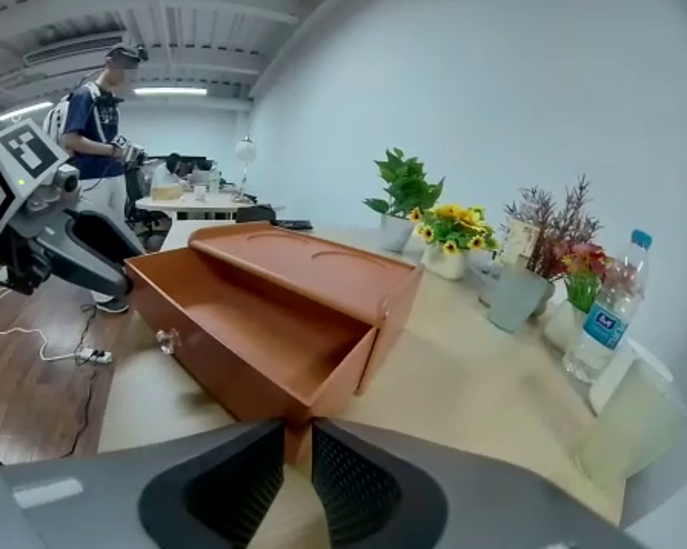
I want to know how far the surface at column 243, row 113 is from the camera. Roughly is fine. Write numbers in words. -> One hundred fifty-nine inches.
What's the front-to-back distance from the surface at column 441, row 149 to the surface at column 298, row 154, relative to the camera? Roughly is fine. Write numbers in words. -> Forty-seven inches.
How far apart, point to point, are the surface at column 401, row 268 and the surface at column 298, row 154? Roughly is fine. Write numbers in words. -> Ninety-two inches.
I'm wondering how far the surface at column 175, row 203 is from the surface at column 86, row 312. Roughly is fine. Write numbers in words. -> Forty-five inches.
